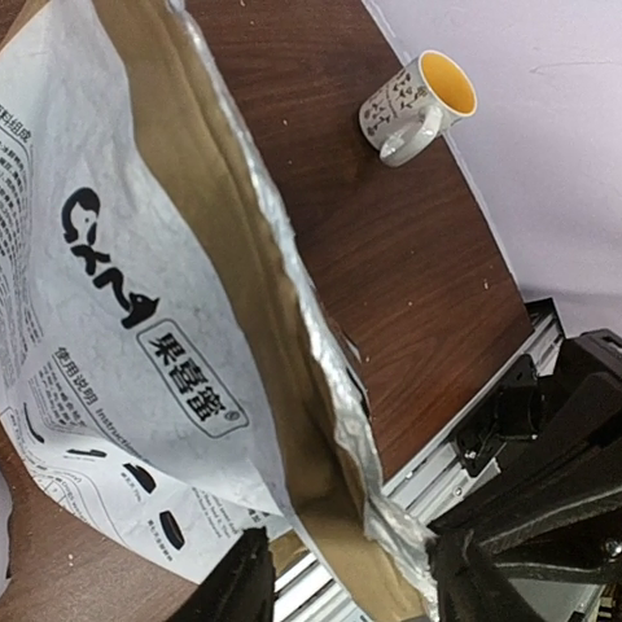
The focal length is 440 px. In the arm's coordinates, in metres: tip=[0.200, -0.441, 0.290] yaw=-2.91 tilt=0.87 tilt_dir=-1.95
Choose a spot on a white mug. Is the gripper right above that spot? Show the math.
White mug: at (432, 93)
Where the gripper would land: (321, 536)
Offset right in the image ≈ 0.189 m
Offset up in the image ≈ 0.354 m
Image right, in the arm's axes = (cos(yaw), sin(yaw)) = (cos(-2.91), sin(-2.91)) = (-0.973, -0.230)
Image up, in the arm's axes = (-sin(yaw), cos(yaw)) = (0.230, -0.973)
Move = offset right · image right + offset up · image up = 0.189 · (-0.973, -0.230) + 0.354 · (0.230, -0.973) = (-0.102, -0.388) m
New position = tip + move = (0.200, -0.441) + (-0.102, -0.388) = (0.098, -0.829) m
Length of the move = √((-0.102)² + (-0.388)²) = 0.401 m
Lined up (within 0.02 m)? 0.401 ≥ 0.02, so no
